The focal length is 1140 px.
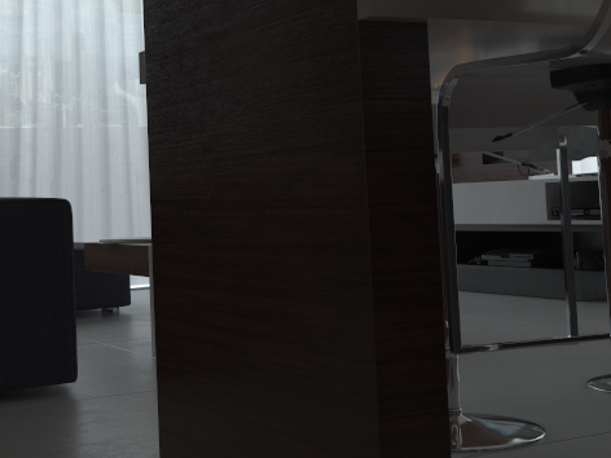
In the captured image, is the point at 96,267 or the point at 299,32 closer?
the point at 299,32

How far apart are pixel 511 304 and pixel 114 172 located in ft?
8.68

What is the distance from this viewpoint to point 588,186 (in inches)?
195

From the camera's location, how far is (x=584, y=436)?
2257 mm

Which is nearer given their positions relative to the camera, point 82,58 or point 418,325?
point 418,325

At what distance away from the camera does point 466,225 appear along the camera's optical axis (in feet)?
17.4

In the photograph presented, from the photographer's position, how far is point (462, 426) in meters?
2.27

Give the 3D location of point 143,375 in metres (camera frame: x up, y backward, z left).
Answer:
(-0.40, -3.20, 0.45)

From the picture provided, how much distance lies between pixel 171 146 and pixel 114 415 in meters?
0.87

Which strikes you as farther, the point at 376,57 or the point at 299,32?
the point at 299,32

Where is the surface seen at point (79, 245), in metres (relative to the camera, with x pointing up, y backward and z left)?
(-0.07, -5.17, 1.03)

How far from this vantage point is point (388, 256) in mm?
1473

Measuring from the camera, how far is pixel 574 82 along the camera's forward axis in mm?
1735

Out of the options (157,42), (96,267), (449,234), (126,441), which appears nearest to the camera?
(449,234)

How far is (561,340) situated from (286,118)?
65cm

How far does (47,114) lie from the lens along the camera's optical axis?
6.26m

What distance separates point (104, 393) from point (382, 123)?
5.48 feet

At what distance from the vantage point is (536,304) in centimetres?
472

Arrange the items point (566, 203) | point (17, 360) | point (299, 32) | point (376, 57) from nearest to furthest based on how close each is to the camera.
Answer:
1. point (376, 57)
2. point (299, 32)
3. point (566, 203)
4. point (17, 360)

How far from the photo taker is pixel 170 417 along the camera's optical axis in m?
2.05

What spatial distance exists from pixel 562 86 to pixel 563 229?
1.52 ft

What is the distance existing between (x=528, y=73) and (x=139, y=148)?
4847mm

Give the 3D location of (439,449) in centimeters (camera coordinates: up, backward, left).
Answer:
(-28, -151, -17)
